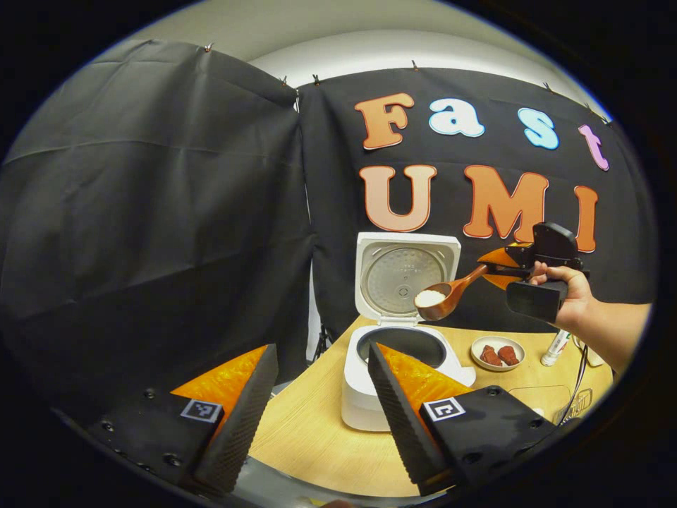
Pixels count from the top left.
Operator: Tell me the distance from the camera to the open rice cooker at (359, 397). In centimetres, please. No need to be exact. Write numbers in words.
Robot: Twenty-nine centimetres
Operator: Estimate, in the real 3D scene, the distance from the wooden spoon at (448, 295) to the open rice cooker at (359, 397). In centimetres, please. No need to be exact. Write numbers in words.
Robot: Twenty-three centimetres
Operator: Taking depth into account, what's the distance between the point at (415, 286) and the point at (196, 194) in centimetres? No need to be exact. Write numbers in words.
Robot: Sixty-four centimetres
